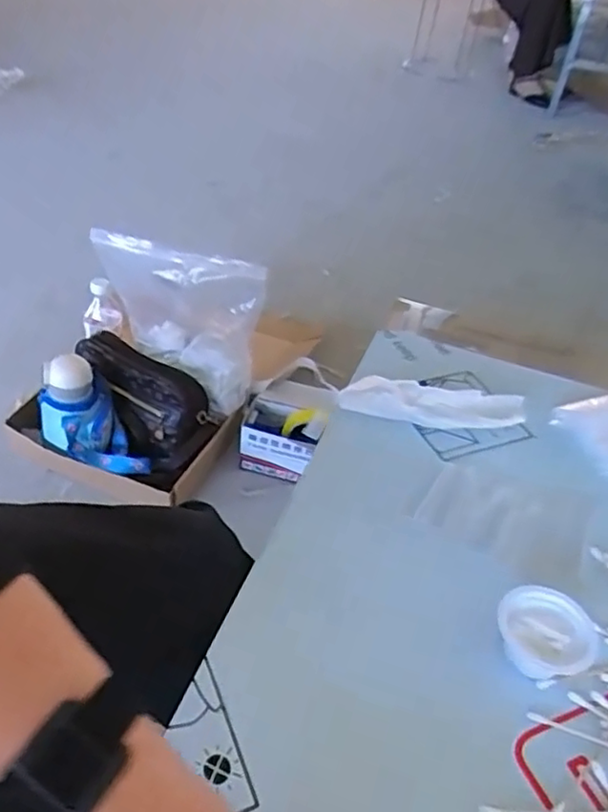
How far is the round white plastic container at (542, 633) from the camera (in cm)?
38.3
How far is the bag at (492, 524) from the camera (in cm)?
46.7
